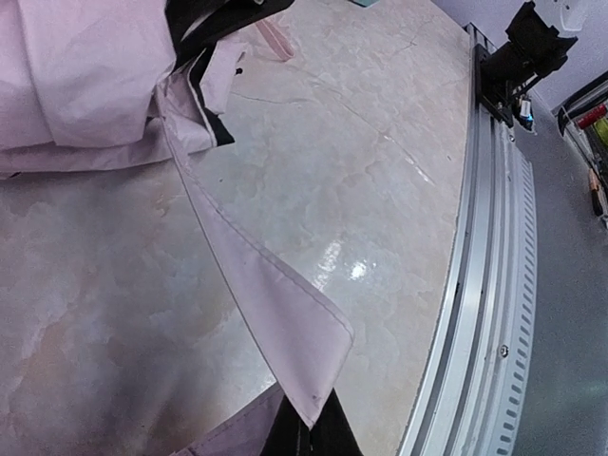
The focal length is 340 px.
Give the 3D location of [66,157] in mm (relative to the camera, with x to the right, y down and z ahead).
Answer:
(-101, -30, 116)

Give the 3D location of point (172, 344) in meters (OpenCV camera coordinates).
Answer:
(-0.057, 0.050, 0.132)

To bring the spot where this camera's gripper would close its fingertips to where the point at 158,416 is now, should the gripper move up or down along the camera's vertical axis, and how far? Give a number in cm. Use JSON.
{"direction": "down", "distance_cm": 2.8}

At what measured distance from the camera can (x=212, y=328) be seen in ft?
0.467

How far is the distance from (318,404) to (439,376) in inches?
5.88

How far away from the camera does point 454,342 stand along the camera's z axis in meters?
0.203

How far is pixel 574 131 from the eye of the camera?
0.653 metres

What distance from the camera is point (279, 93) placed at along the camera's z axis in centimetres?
21.2

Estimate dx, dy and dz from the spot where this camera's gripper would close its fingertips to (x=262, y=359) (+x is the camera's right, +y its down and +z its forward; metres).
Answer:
(-0.021, 0.010, 0.053)

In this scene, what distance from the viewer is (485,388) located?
20.1cm

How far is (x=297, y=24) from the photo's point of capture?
25.4cm

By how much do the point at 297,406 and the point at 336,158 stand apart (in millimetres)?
167

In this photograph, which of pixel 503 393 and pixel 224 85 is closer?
pixel 224 85

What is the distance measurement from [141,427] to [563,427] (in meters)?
0.385

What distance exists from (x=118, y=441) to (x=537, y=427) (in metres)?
0.321

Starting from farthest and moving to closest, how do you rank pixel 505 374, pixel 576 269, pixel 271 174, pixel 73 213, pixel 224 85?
1. pixel 576 269
2. pixel 505 374
3. pixel 271 174
4. pixel 224 85
5. pixel 73 213

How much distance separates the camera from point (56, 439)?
92 millimetres

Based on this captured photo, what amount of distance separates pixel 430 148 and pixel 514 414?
23.6 centimetres

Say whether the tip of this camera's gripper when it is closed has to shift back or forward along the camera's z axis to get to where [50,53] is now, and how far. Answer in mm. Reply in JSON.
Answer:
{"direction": "back", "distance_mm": 25}

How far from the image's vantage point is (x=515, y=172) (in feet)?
1.104

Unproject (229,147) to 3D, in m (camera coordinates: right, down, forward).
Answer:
(-0.042, -0.045, 0.180)

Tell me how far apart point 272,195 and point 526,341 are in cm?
25.2

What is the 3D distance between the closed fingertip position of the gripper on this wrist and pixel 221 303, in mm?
69

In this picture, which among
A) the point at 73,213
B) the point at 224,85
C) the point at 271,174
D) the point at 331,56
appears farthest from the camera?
the point at 331,56

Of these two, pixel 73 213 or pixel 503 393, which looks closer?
pixel 73 213

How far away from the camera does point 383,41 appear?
1.015ft

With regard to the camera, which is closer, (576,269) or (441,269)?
(441,269)
